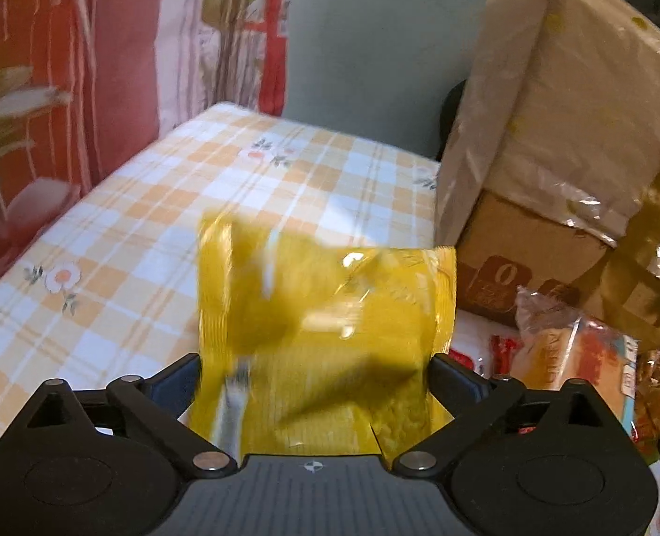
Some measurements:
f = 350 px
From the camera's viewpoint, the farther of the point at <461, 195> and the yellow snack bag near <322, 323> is the point at <461, 195>.
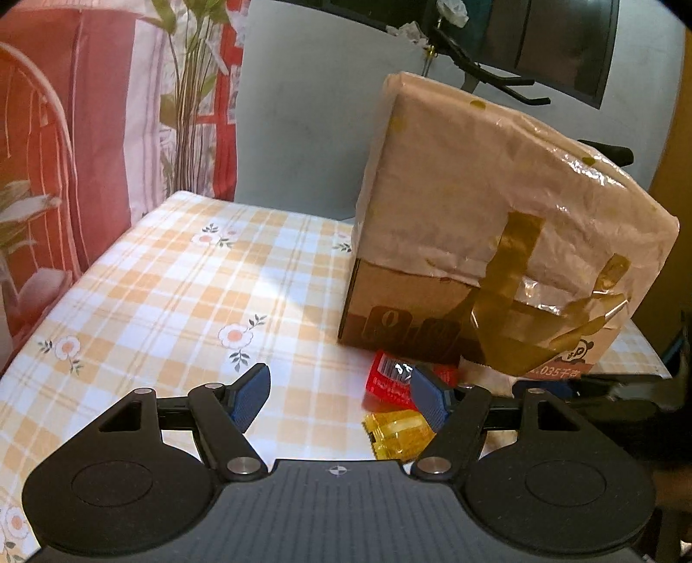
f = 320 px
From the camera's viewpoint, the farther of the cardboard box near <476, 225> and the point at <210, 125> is the point at <210, 125>.
